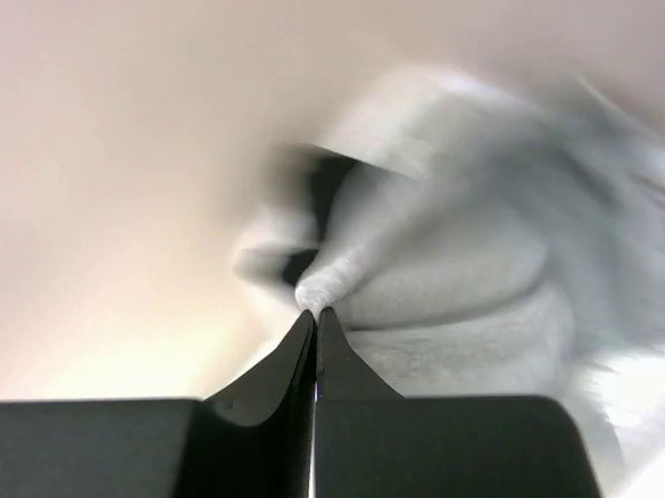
The camera is separated from the spot at 30,363 by 38.6cm.
The camera is separated from the spot at 309,320 by 13.4cm.
The depth of the spot at 427,35 is 38.2cm.
The photo places the spot at 22,339 at a depth of 37.0cm.
In terms of distance to the camera, between the spot at 77,123 and the spot at 207,233 the larger belongs to the spot at 207,233.
Taking depth into account, the spot at 243,204 and the spot at 207,233 are 4.3cm apart.
As the crow flies, the spot at 309,320 to the spot at 427,35 is 33.2cm.
